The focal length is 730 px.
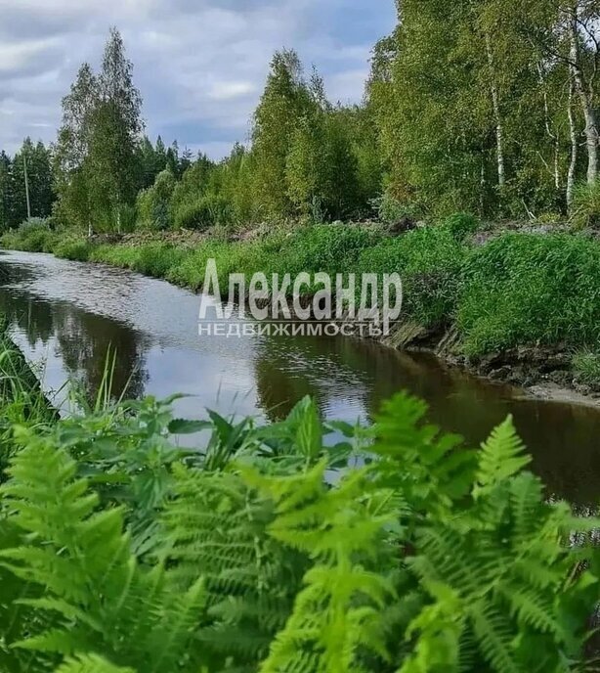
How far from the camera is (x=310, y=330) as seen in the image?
31.8 feet

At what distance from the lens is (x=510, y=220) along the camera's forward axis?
452 inches

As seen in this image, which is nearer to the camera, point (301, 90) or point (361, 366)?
point (361, 366)

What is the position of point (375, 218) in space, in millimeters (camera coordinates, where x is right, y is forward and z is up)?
(1751, 16906, 2722)

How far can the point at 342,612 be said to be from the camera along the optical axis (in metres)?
0.40

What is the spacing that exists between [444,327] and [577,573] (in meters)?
7.57

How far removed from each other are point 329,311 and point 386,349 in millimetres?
1945

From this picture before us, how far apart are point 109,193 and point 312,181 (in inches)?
491

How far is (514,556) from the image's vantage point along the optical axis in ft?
1.66

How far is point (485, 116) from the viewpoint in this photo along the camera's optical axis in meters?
13.0

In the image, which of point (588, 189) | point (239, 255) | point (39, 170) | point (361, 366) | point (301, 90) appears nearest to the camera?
point (361, 366)

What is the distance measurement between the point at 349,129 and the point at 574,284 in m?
18.6

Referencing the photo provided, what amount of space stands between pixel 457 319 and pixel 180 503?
24.9 feet

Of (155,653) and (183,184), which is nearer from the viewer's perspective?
(155,653)

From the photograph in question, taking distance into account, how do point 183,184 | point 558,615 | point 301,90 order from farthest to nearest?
point 183,184
point 301,90
point 558,615

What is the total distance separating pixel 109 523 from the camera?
51 centimetres

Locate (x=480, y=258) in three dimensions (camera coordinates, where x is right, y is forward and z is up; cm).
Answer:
(209, 846, 90)

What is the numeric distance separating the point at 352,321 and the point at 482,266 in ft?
6.66

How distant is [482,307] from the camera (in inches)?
303

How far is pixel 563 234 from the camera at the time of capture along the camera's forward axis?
338 inches

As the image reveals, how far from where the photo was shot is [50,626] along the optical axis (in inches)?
21.9

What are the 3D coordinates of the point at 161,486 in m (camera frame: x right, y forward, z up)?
(-0.20, 1.06, -0.22)

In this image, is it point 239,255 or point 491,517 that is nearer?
point 491,517
